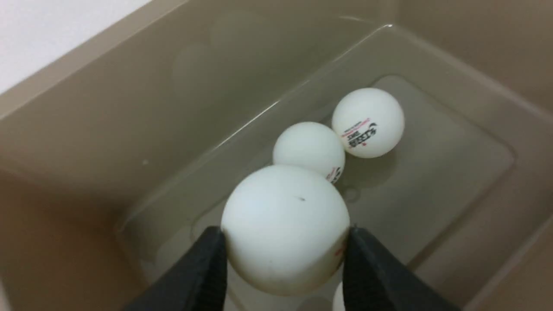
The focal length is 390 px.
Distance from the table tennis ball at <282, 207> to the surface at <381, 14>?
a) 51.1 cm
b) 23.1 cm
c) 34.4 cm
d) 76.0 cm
b)

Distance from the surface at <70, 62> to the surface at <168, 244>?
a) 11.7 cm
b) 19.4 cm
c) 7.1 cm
a)

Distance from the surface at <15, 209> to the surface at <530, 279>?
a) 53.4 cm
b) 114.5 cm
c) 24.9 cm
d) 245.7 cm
c)

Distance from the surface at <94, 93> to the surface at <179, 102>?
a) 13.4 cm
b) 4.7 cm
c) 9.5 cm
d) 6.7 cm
b)

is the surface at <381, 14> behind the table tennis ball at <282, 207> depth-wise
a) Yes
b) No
a)

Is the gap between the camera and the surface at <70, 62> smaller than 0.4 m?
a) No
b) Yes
b)

